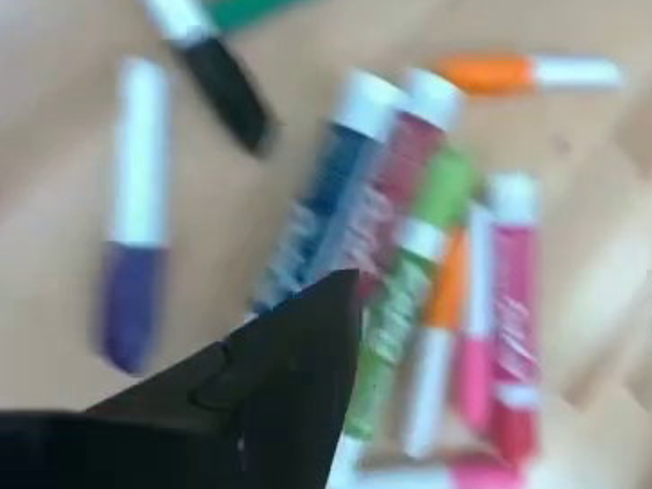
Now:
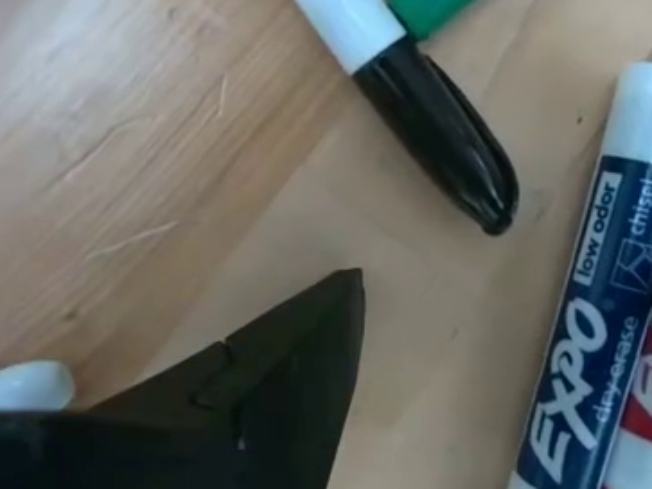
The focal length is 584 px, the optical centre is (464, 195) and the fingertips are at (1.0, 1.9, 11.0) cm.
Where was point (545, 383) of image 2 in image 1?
[270, 250]
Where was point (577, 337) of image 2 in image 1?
[295, 226]
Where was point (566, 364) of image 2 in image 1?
[287, 236]
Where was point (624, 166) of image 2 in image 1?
[338, 128]
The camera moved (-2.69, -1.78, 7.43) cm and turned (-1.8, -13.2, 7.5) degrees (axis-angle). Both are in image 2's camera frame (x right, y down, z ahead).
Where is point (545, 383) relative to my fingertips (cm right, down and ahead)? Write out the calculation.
In image 1: (270, 250)
Lens distortion: small
Corrected for the turn = (270, 250) rotated by (1.8, 13.2, -7.5) degrees = (418, 244)
Parallax in y = 244 - 383 = -139 px
Pixels from centre = 244 - 195 = 49 px
Depth = (focal length × move down - pixels from centre × move ahead) / parallax = (584 × (-1.78) - 49 × 7.43) / (-139) = (-1039.52 - 364.07) / (-139) = -1403.59 / (-139) = 10.1 cm
Right of the camera = (x - centre x) × depth / focal length = (545 - 464) × 10.1 / 584 = 1.4 cm
Down from the camera = (y - centre y) × depth / focal length = (383 - 195) × 10.1 / 584 = 3.3 cm
From the fingertips = (right, down, depth) - fingertips = (1.4, 3.3, 10.1) - (1.0, 1.9, 11.0) = (0.4, 1.4, -0.9) cm
Is that point where the fingertips would close? yes
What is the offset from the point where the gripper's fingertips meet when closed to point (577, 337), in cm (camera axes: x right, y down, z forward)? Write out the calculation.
In image 1: (295, 226)
Lens distortion: small
Corrected for the turn = (295, 226) rotated by (1.8, 13.2, -7.5) degrees = (438, 219)
Parallax in x = 438 - 577 = -139 px
Pixels from centre = 438 - 464 = -26 px
Depth = (focal length × move right - pixels from centre × move ahead) / parallax = (584 × (-2.69) - (-26) × 7.43) / (-139) = (-1570.96 - (-193.18)) / (-139) = -1377.78 / (-139) = 9.9 cm
Right of the camera = (x - centre x) × depth / focal length = (577 - 464) × 9.9 / 584 = 1.9 cm
Down from the camera = (y - centre y) × depth / focal length = (337 - 195) × 9.9 / 584 = 2.4 cm
From the fingertips = (right, down, depth) - fingertips = (1.9, 2.4, 9.9) - (1.0, 1.9, 11.0) = (0.9, 0.5, -1.1) cm
Is that point where the fingertips would close? yes
